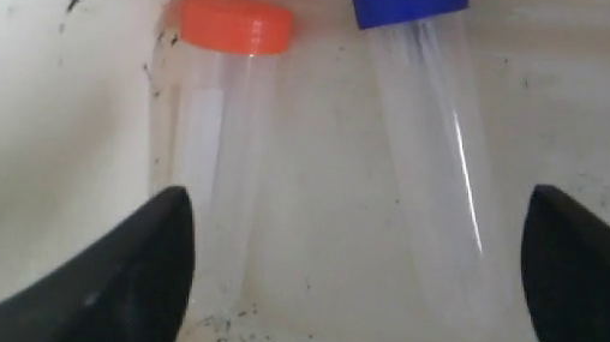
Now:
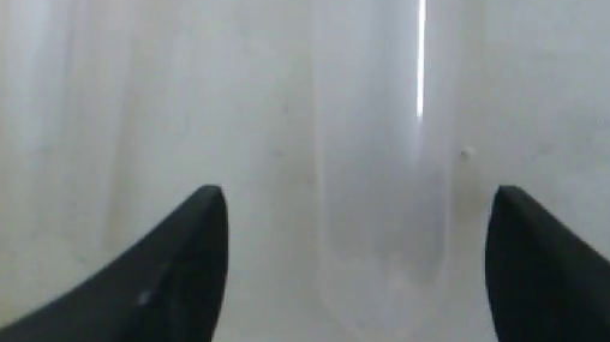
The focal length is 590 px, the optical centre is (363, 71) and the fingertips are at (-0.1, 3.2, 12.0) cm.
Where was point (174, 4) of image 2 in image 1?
[295, 107]
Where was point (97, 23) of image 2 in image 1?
[247, 124]
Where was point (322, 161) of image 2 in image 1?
[403, 209]
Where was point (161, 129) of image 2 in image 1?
[287, 191]
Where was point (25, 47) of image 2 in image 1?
[200, 141]
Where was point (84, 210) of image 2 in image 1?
[230, 251]
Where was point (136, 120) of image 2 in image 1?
[270, 187]
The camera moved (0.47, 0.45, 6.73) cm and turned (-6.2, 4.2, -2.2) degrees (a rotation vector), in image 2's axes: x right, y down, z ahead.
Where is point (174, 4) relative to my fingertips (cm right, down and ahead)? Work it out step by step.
Same point in image 1: (295, 107)
Lens distortion: small
With the camera's turn undone = (295, 107) rotated by (6.2, -4.2, 2.2) degrees = (251, 40)
Disparity in x = 251 - 174 = 77 px
Pixels from centre = 251 - 363 = -112 px
Depth = (focal length × move right - pixels from centre × move ahead) / disparity = (590 × 0.47 - (-112) × 6.73) / 77 = (277.3 - (-753.76)) / 77 = 1031.06 / 77 = 13.4 cm
Right of the camera = (x - centre x) × depth / focal length = (174 - 363) × 13.4 / 590 = -4.3 cm
Down from the camera = (y - centre y) × depth / focal length = (4 - 71) × 13.4 / 590 = -1.5 cm
From the fingertips = (right, down, depth) - fingertips = (-4.3, -1.5, 13.4) - (-0.1, 3.2, 12.0) = (-4.2, -4.7, 1.4) cm
If I closed now, would that point be between the fingertips? no
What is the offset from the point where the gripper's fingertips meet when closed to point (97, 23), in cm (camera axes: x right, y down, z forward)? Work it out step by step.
Same point in image 1: (247, 124)
Lens distortion: small
With the camera's turn undone = (247, 124) rotated by (6.2, -4.2, 2.2) degrees = (201, 55)
Disparity in x = 201 - 97 = 104 px
Pixels from centre = 201 - 363 = -162 px
Depth = (focal length × move right - pixels from centre × move ahead) / disparity = (590 × 0.47 - (-162) × 6.73) / 104 = (277.3 - (-1090.26)) / 104 = 1367.56 / 104 = 13.1 cm
Right of the camera = (x - centre x) × depth / focal length = (97 - 363) × 13.1 / 590 = -5.9 cm
Down from the camera = (y - centre y) × depth / focal length = (23 - 71) × 13.1 / 590 = -1.1 cm
From the fingertips = (right, down, depth) - fingertips = (-5.9, -1.1, 13.1) - (-0.1, 3.2, 12.0) = (-5.8, -4.3, 1.1) cm
If I closed now, would that point be between the fingertips? no
